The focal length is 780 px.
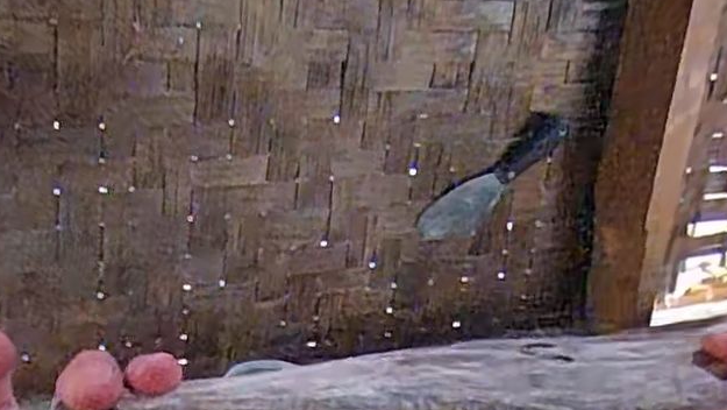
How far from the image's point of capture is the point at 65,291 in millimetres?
720

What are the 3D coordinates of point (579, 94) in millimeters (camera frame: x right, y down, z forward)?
(235, -120, 862)

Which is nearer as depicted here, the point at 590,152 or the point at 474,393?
the point at 474,393

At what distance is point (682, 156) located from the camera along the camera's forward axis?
0.969m

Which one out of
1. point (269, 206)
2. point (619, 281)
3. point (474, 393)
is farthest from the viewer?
point (619, 281)

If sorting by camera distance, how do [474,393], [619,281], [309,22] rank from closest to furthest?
[474,393] < [309,22] < [619,281]

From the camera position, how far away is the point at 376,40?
731 millimetres

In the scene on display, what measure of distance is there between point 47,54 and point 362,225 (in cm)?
35.6

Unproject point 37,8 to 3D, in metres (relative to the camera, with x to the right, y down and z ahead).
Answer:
(-0.265, -0.160, 0.622)

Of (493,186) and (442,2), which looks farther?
(493,186)

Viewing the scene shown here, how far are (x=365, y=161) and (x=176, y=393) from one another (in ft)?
1.880

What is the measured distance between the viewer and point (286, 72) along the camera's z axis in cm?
71.3

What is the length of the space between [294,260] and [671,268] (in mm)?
547

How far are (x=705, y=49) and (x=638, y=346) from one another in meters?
0.750

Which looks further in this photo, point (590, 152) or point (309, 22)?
point (590, 152)

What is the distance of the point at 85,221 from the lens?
0.700 metres

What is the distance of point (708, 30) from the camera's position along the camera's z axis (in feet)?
2.964

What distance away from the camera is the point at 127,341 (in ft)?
2.497

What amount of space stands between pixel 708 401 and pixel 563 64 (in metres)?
0.620

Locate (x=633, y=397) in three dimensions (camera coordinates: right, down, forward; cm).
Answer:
(8.4, 6.0, 24.7)

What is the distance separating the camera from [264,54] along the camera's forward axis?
27.43 inches

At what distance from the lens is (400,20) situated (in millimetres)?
732

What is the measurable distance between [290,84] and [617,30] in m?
0.371
